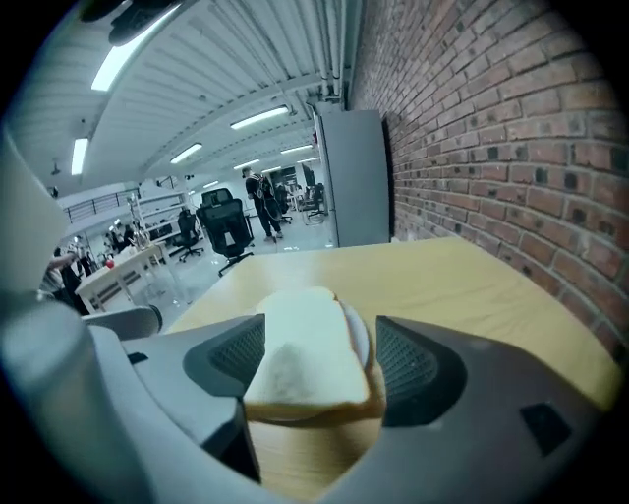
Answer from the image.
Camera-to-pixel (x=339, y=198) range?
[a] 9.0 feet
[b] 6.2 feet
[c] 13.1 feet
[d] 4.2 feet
d

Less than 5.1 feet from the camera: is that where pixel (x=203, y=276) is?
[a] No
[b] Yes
a

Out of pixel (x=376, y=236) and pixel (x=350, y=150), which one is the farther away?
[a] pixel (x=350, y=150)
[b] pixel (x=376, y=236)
b

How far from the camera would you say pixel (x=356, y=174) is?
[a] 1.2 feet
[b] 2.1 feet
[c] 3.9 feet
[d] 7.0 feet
c

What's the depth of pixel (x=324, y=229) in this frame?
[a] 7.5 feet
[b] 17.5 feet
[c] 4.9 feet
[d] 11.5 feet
d

